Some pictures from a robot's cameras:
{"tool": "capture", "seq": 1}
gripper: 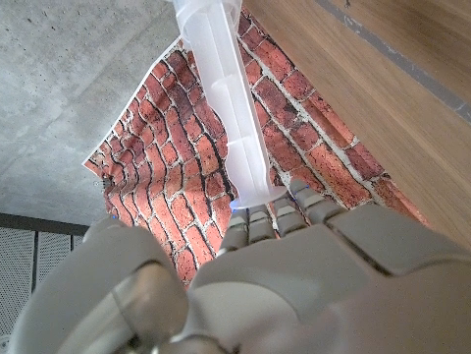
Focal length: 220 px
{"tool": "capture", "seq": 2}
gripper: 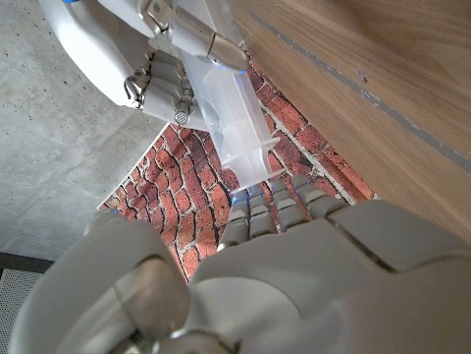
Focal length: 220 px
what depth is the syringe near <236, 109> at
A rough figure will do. 0.18 m
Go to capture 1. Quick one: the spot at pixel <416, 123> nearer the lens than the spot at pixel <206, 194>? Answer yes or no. Yes
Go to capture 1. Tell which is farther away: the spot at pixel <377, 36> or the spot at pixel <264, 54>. The spot at pixel <264, 54>
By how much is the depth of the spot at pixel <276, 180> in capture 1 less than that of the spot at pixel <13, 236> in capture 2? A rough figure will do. 0.50 m
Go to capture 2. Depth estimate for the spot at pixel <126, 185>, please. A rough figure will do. 1.03 m
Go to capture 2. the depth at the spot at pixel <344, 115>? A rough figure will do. 0.43 m
